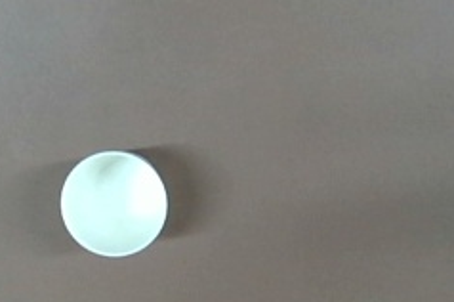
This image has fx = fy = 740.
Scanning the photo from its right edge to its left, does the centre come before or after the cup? Before
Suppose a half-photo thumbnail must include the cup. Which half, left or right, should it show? Left
